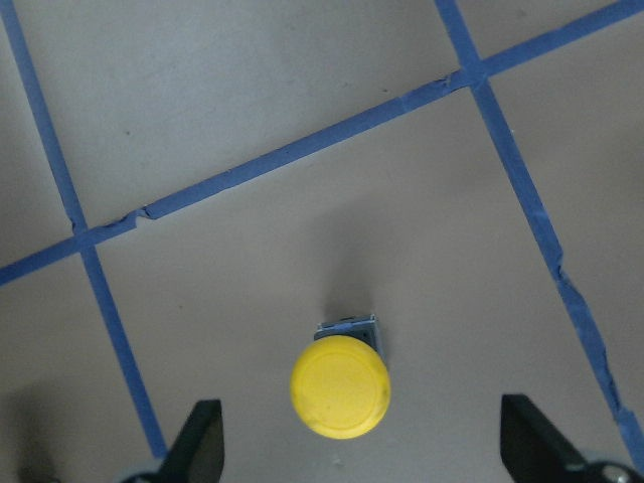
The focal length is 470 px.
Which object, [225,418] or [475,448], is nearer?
[475,448]

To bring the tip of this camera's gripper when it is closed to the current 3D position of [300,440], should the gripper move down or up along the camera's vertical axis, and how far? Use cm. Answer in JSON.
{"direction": "down", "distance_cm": 5.0}

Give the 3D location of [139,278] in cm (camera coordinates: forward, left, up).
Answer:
(27.1, 11.0, -2.3)

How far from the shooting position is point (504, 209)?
0.786 ft

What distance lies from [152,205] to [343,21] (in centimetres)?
15.0

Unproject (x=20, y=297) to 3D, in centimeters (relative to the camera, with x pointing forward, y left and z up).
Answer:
(28.3, 18.8, -3.6)

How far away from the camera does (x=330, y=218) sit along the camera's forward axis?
0.834 ft

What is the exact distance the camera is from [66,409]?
0.276m

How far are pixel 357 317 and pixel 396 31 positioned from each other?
0.156m

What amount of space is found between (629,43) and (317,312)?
8.30 inches

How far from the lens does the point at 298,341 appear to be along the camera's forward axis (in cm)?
25.5

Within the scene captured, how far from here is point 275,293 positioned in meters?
0.258

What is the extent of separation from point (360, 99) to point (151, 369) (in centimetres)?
19.4

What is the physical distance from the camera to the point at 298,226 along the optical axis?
257 millimetres

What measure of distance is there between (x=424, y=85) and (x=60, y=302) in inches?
9.65

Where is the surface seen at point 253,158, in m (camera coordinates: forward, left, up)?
(0.262, 0.042, 0.045)

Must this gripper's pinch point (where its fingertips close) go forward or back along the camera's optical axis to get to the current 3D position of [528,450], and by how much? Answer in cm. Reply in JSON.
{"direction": "back", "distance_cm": 3.2}

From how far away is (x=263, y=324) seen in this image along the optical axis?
258 millimetres

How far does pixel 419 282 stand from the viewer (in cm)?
24.5

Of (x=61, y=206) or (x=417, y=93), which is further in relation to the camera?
(x=61, y=206)

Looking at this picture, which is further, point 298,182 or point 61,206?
point 61,206

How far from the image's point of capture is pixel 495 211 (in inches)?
9.46

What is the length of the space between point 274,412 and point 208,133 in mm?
161

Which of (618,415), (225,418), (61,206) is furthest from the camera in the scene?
(61,206)

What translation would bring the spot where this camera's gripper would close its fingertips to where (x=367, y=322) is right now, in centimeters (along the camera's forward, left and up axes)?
(8.1, -1.0, 1.7)

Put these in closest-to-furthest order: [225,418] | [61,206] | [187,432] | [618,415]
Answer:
[187,432] → [618,415] → [225,418] → [61,206]

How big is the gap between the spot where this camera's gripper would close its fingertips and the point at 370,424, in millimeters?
17
